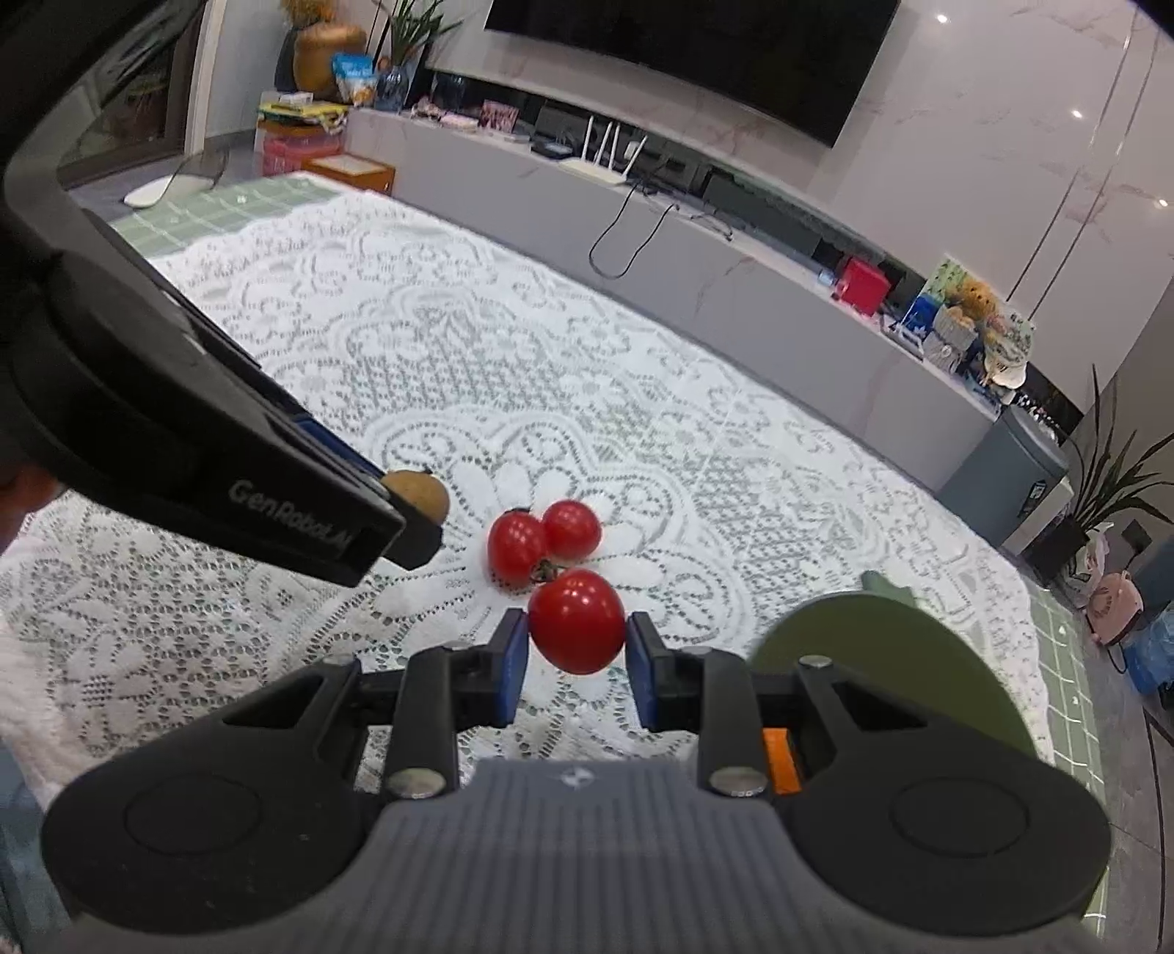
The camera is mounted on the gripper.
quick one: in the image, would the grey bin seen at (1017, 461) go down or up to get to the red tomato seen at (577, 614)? down
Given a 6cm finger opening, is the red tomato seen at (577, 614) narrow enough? yep
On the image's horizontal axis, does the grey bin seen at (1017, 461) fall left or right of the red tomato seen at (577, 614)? right
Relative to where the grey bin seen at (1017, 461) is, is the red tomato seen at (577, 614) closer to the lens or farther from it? closer
